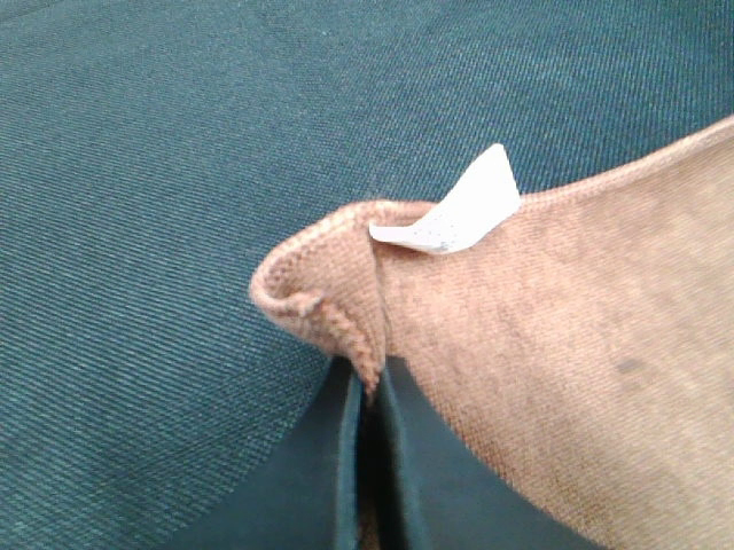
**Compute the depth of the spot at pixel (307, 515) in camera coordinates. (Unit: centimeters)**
Approximately 6.5 centimeters

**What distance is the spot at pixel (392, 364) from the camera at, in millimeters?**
Approximately 111 millimeters

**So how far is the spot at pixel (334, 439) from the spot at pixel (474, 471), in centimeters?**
Approximately 2.1 centimeters

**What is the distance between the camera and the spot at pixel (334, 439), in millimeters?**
Approximately 84 millimeters

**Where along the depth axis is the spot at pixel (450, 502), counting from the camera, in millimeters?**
Approximately 68 millimeters

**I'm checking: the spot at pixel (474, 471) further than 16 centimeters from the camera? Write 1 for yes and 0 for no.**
0

